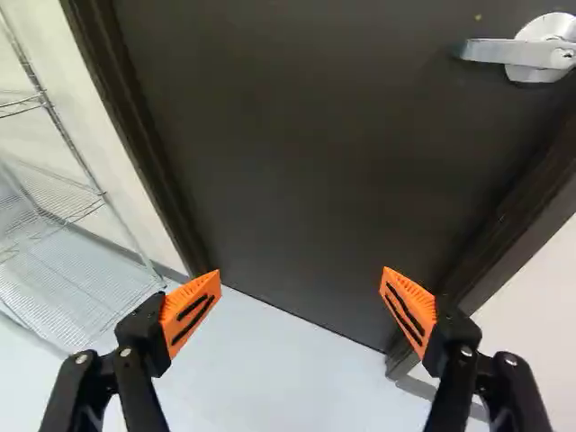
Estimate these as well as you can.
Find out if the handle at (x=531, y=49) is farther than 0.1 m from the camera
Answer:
yes
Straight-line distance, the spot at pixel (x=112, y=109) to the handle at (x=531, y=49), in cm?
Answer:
roughly 77.7 cm
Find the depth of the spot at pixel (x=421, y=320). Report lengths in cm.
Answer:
Depth: 12.3 cm.
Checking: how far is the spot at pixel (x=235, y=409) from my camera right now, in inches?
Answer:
The spot at pixel (x=235, y=409) sits about 28.9 in away.
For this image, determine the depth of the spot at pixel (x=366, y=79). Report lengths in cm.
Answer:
Somewhere near 36.5 cm.
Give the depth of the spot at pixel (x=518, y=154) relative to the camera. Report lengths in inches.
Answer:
Somewhere near 13.3 in.
